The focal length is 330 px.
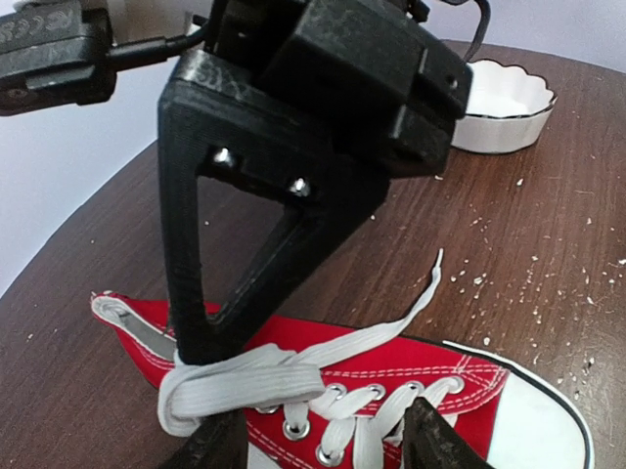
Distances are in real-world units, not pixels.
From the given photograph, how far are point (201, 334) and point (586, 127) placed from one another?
14.91 inches

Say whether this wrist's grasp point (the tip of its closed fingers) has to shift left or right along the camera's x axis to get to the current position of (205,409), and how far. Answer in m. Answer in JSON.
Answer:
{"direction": "left", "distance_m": 0.035}

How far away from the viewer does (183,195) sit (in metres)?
0.075

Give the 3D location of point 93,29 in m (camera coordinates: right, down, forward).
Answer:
(-0.061, -0.057, 0.060)

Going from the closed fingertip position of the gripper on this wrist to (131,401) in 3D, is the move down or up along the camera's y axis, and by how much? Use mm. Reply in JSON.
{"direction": "down", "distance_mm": 57}

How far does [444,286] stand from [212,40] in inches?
6.90

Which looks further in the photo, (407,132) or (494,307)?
(494,307)

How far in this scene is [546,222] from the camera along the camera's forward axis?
0.198 m

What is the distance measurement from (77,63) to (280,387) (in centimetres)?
11.4

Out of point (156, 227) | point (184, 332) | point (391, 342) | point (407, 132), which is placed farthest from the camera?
point (156, 227)

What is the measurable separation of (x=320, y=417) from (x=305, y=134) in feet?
0.314

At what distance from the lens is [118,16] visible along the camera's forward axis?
67 mm

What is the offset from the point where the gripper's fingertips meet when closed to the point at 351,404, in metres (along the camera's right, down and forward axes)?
(0.010, 0.009, 0.024)

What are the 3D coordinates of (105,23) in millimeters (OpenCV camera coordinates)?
(-62, -63, 65)

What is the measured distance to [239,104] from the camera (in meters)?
0.071

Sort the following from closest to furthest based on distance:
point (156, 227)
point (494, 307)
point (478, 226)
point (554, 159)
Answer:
point (494, 307)
point (478, 226)
point (554, 159)
point (156, 227)

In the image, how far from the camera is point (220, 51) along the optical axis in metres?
0.069

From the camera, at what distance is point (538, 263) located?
0.590 ft

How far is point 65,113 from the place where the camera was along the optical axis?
14.62 inches

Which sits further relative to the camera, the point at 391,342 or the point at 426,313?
the point at 426,313

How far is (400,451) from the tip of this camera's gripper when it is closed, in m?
0.033

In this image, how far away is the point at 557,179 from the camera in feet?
0.719

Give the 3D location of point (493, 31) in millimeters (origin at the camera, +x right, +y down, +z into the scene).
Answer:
(303, -376, 444)

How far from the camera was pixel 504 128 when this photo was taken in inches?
8.80

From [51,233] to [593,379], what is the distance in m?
0.653

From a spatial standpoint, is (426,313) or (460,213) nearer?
(426,313)

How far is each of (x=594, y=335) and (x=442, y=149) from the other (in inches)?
6.40
